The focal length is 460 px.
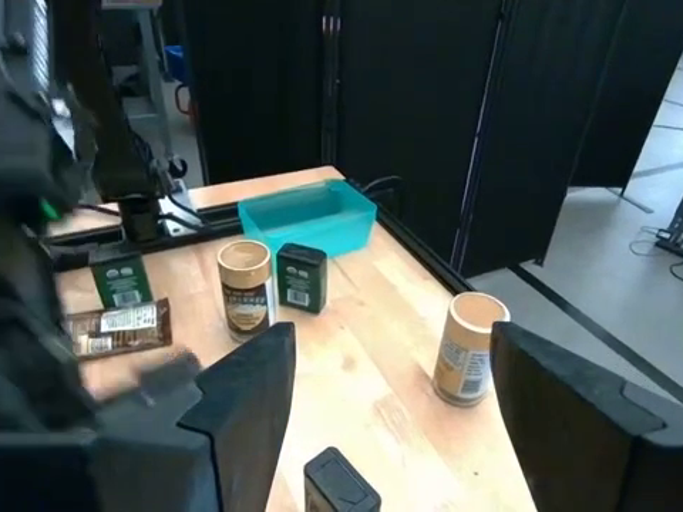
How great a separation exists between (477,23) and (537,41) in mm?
245

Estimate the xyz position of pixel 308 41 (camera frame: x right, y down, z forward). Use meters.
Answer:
(-0.094, -0.601, 1.292)

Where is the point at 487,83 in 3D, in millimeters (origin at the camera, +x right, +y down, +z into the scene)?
(473, -561, 1482)

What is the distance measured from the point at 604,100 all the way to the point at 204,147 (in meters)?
2.080

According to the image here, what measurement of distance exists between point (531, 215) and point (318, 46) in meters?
1.144

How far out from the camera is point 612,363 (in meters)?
1.641

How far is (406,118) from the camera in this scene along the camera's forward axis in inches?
57.48

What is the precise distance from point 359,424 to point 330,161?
110.5 centimetres

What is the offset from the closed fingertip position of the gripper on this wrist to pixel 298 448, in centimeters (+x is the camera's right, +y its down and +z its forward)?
(-5.4, 16.5, 32.9)

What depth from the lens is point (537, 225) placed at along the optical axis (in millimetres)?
1967

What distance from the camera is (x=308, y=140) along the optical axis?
4.779 feet

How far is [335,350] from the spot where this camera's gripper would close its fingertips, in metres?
0.444

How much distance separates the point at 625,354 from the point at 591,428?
1932 millimetres

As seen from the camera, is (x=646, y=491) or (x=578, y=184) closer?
(x=646, y=491)

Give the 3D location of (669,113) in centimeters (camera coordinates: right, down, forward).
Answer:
(274.3, -119.6, 377.1)

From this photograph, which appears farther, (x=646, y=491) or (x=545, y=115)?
(x=545, y=115)

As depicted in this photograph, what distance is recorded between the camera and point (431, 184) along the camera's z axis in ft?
5.363

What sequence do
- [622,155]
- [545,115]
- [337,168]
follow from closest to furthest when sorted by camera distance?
[337,168], [545,115], [622,155]

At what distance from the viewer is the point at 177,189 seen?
78.3 cm

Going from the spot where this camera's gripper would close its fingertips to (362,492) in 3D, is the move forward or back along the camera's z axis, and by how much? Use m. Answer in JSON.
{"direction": "forward", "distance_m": 0.213}

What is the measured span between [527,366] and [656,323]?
215.2 cm

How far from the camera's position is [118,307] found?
57.6 cm

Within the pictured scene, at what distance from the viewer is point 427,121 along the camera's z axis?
4.881 ft

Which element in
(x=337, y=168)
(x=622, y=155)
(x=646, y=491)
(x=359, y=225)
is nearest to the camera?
(x=646, y=491)

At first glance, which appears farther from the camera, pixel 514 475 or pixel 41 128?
pixel 514 475

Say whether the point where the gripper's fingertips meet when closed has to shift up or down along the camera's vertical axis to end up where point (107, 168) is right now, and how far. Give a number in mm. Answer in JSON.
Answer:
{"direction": "up", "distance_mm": 130}

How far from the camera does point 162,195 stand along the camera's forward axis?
67.6 cm
